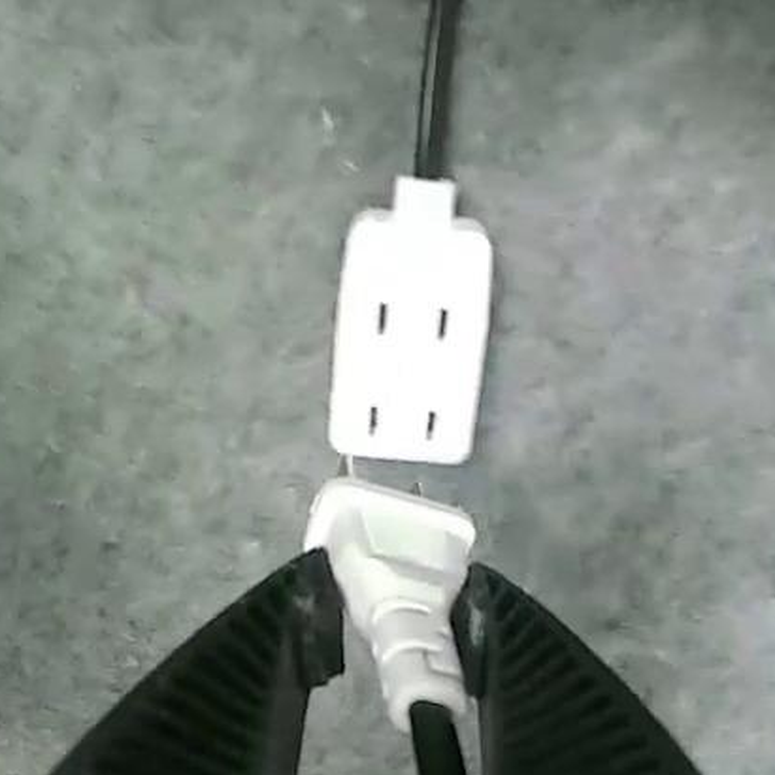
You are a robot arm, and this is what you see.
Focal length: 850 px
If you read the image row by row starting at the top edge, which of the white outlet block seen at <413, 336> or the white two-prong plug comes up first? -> the white outlet block
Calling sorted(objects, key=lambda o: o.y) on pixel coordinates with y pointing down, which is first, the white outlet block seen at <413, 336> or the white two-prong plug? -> the white outlet block
